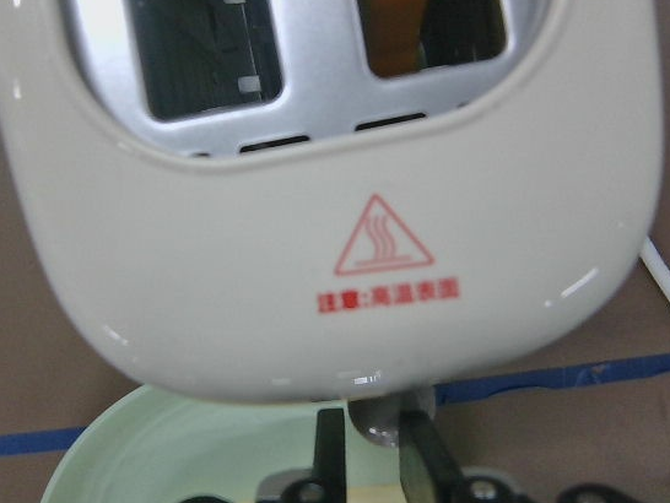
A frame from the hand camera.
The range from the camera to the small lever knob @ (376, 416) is 6.5 inches.
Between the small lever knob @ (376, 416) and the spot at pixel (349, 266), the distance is 3.0 inches.
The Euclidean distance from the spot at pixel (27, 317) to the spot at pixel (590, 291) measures 9.9 inches.
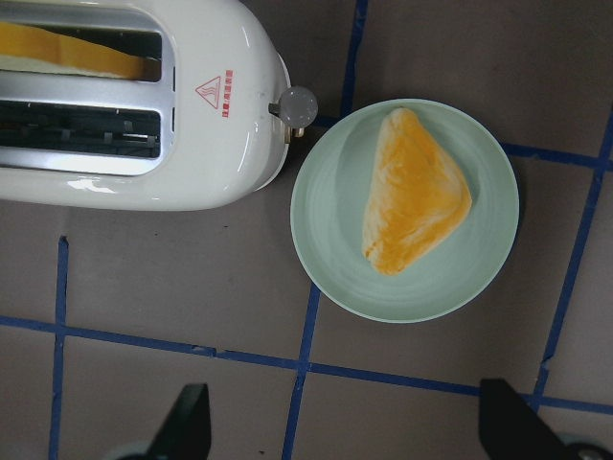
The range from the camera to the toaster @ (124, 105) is 9.9 inches.
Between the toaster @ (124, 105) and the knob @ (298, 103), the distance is 3.9 inches.
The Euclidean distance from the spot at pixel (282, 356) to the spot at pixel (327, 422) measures 3.3 inches.
